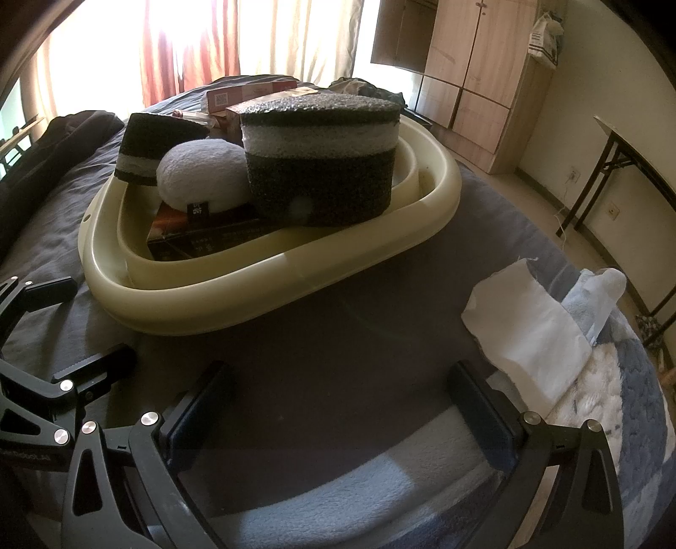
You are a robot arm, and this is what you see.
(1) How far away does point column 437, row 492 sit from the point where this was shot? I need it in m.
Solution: approximately 0.088 meters
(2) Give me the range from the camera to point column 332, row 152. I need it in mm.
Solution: approximately 83 millimeters
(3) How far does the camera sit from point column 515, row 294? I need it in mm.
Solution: approximately 162 millimeters
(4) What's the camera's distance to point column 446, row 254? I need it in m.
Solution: approximately 0.182 meters
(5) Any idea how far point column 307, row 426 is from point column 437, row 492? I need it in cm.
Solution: approximately 7.4 centimeters
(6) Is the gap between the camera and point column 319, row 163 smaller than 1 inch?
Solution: no
